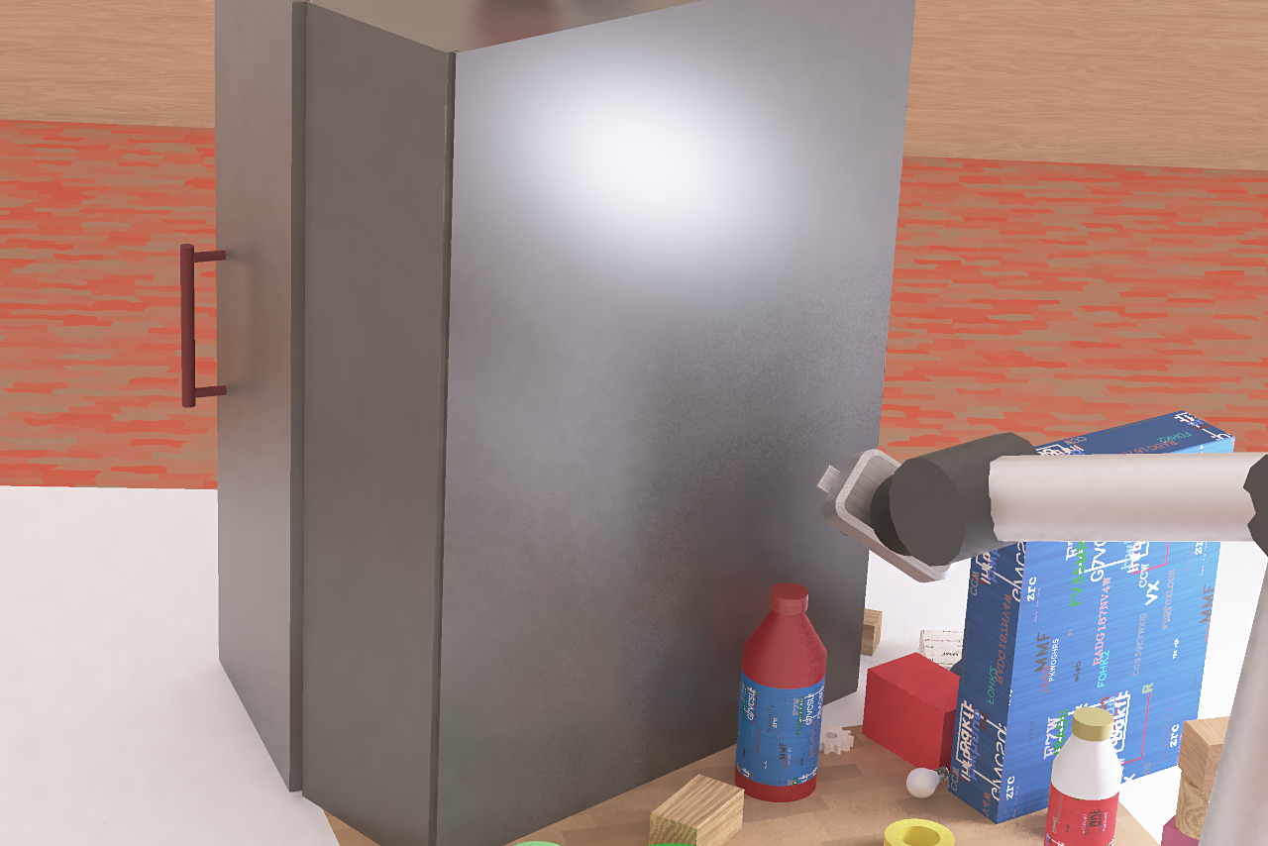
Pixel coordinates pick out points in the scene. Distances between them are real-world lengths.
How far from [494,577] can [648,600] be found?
0.570ft

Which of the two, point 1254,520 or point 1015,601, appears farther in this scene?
point 1015,601

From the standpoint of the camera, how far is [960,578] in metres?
2.836

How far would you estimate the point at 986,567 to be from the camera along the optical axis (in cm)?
238.1

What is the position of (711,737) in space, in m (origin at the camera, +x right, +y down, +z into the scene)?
(0.063, 0.253, 2.506)

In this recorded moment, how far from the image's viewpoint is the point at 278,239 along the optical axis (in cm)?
227.6

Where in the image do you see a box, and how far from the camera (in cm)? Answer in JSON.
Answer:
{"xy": [912, 709], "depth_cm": 249.7}

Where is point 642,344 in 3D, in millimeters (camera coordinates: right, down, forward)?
(6, -58, 2296)

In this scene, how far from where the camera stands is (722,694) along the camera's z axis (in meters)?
2.498

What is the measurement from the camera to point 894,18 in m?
2.378

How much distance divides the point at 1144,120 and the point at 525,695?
387.0 centimetres

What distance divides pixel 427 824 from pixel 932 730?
43.2 cm

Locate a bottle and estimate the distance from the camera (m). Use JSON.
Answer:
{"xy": [1085, 784], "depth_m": 2.302}

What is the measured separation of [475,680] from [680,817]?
19.7cm

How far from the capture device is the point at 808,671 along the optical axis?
240.7 centimetres

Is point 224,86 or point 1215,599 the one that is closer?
point 224,86

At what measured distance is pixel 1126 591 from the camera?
241.9 cm

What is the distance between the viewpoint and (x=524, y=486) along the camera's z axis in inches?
88.85

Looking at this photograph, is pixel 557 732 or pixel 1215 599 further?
pixel 1215 599
